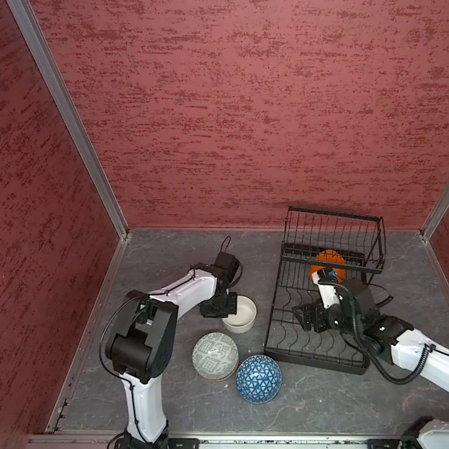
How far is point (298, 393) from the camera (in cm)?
85.0
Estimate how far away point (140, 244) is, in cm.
120.1
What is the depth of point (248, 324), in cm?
93.0
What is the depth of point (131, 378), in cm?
54.3
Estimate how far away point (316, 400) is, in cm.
84.0
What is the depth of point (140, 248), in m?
1.18
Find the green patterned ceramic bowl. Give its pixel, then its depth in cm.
(216, 356), 87.0 cm
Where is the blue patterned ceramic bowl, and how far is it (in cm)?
(258, 378), 84.5 cm
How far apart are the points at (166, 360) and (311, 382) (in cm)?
46.7
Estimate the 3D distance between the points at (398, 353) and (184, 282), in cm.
42.2
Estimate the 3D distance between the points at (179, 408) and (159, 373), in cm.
34.3
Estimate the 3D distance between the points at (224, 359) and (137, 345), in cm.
38.3
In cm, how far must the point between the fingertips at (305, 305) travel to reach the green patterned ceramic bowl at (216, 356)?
28.0
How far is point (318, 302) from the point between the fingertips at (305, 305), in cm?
8.5
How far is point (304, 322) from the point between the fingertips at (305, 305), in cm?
9.8
